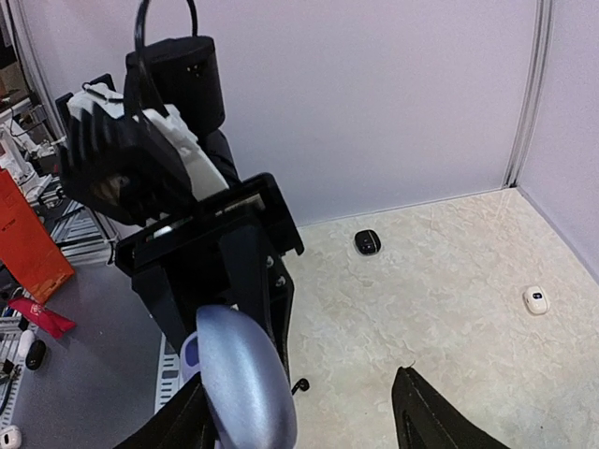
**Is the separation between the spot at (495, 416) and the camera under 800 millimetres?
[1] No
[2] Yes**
[2]

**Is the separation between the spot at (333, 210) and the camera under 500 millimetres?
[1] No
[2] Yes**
[1]

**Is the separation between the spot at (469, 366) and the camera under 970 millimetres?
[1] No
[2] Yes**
[2]

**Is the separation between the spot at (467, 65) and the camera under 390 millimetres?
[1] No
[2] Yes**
[1]

